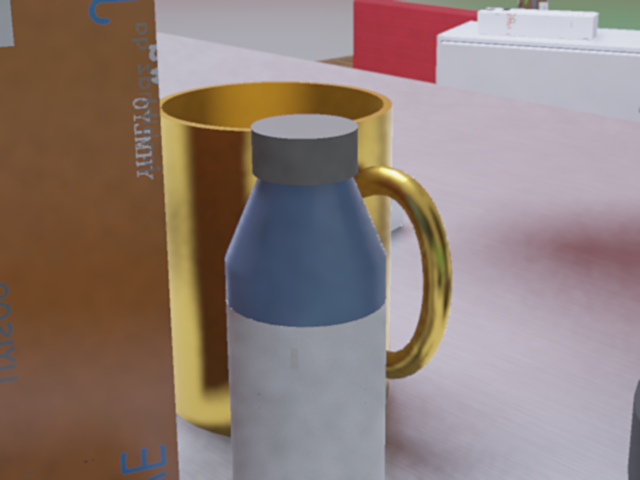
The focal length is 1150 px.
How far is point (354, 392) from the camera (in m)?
0.33
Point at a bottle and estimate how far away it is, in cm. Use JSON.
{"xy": [306, 310], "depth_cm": 31.4}
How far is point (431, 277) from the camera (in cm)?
37.7
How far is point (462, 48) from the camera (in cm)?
187.0
